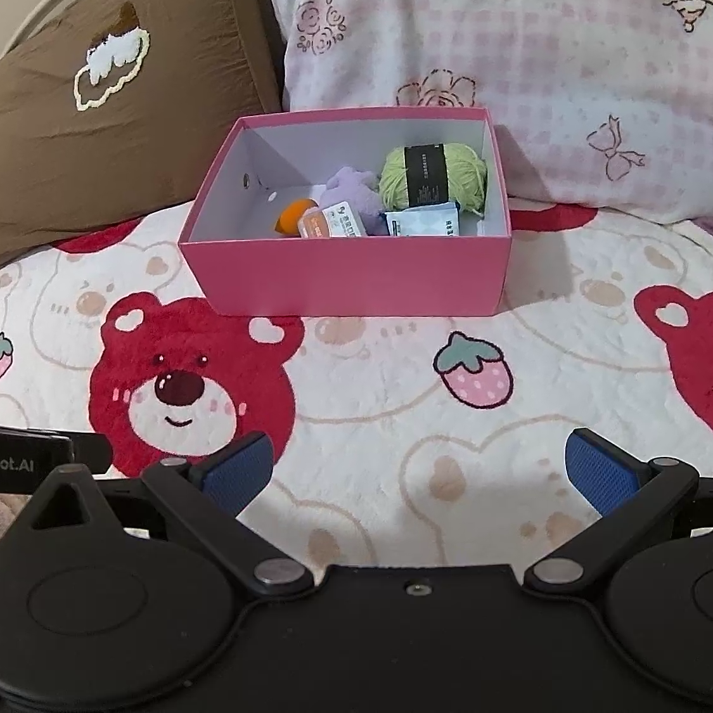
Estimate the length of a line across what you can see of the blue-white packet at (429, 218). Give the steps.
True size ≈ 7.3 cm
Edge pixels: (385, 218), (458, 218)
Apparent size = 458 - 385 = 73 px
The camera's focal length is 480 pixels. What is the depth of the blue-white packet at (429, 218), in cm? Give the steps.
Distance from the camera = focal length × true size / apparent size = 480 × 7.3 / 73 = 48.0 cm
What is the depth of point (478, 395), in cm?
38.9
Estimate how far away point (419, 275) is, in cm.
39.0
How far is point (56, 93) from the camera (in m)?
0.44
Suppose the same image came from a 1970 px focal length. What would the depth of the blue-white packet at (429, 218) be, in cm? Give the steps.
Distance from the camera = focal length × true size / apparent size = 1970 × 7.3 / 73 = 197.0 cm
